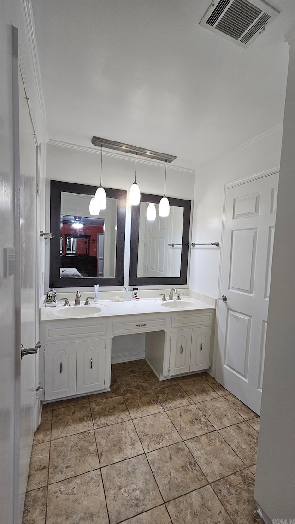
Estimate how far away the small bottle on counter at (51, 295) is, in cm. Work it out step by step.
Opposite edges: (51, 284), (51, 306)
Real size: about 21.7 cm
Size in the image = 306 - 284 = 22 px
Focal length: about 220 px
Distance from the camera = focal length * real size / size in the image = 220 * 21.7 / 22 = 217.0 cm
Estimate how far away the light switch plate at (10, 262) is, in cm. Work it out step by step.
Opposite edges: (9, 247), (9, 276)
Real size: about 9.1 cm
Size in the image = 276 - 247 = 29 px
Distance from the camera = focal length * real size / size in the image = 220 * 9.1 / 29 = 69.0 cm
